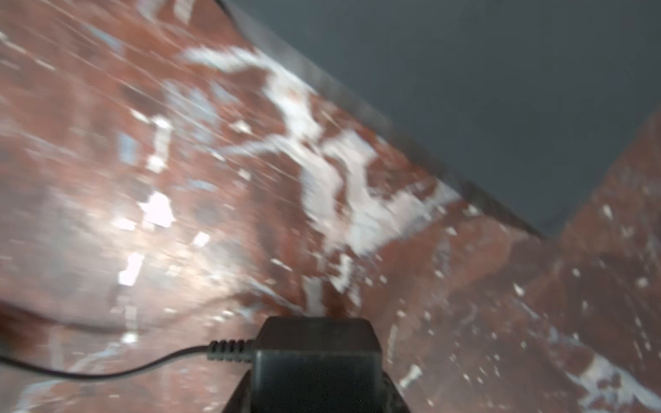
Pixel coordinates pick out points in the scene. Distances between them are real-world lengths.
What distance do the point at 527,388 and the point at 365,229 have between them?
0.297ft

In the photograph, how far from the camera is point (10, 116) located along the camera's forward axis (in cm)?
8.4

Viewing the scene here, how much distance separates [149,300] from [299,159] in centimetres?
7.0

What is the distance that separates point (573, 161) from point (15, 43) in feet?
0.515

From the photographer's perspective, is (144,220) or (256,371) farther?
(144,220)

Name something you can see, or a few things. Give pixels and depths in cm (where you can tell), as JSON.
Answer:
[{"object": "black power adapter", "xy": [316, 337]}, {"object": "switch", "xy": [487, 72], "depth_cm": 7.0}]

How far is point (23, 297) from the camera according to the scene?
0.304 feet

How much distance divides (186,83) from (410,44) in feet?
0.214

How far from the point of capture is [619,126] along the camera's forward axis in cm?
7.5

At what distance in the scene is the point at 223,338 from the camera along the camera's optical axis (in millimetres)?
101

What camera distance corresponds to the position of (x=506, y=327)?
111 mm

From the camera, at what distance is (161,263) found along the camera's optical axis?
9.5cm

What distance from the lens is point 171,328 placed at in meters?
0.099

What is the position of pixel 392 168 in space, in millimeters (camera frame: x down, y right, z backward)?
(-12, 20, -97)

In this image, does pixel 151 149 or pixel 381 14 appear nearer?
pixel 381 14

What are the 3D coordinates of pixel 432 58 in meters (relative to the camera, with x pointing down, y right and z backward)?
(-0.031, 0.023, -0.069)

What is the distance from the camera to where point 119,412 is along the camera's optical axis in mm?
103
